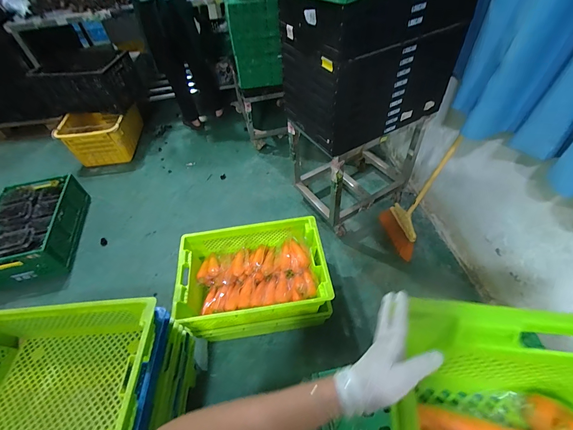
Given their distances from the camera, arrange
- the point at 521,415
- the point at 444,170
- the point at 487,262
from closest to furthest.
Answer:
the point at 521,415 → the point at 487,262 → the point at 444,170

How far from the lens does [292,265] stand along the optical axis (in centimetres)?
131.3

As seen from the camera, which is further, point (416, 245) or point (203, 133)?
point (203, 133)

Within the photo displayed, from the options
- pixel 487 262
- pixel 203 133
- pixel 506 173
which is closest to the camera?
pixel 506 173

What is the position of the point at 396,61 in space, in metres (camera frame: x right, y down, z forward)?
(0.396, -0.555, 1.078)

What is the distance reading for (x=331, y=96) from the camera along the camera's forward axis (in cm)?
107.4

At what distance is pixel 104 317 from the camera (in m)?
0.95

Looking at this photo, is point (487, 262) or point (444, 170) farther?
point (444, 170)

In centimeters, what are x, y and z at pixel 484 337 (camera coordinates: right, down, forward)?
(25.4, 15.7, 38.4)

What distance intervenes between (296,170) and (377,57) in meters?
0.82

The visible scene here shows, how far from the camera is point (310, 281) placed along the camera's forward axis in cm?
119.0

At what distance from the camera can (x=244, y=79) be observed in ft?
6.67

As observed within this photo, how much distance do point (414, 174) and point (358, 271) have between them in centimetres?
72.5

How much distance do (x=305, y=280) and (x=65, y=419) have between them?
90.3 cm

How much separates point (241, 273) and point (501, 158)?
3.749 feet

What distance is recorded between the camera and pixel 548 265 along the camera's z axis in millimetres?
1023

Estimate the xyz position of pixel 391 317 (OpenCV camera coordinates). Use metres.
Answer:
(0.134, 0.130, 0.380)

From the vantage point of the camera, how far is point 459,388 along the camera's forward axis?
1.527 ft

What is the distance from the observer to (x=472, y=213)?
54.30 inches

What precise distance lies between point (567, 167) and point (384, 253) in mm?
879

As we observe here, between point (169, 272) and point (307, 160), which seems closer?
point (169, 272)

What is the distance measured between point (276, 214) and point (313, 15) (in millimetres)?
1052

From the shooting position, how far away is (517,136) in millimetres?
933
